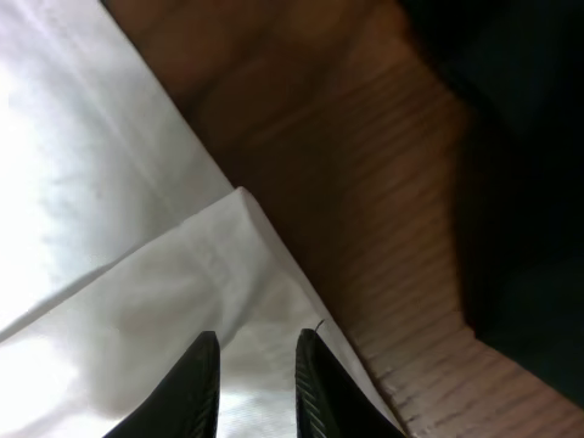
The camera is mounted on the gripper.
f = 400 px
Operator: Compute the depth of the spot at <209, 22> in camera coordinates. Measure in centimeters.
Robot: ~12 cm
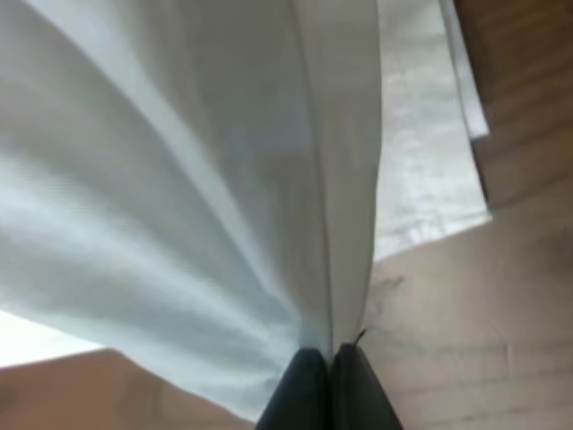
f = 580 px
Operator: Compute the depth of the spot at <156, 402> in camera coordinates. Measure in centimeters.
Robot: ~24 cm
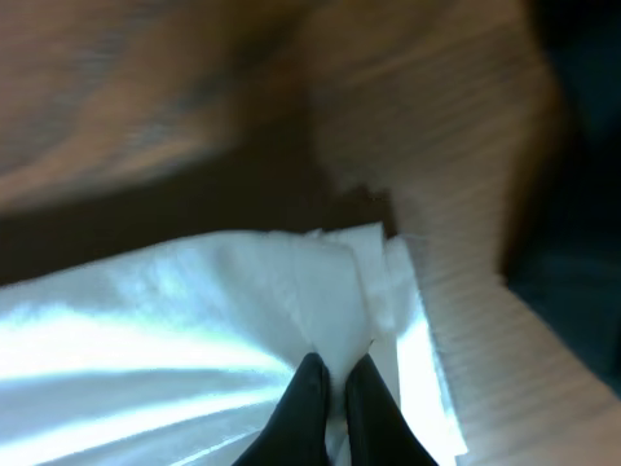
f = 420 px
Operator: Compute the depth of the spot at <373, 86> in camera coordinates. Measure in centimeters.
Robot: ~12 cm
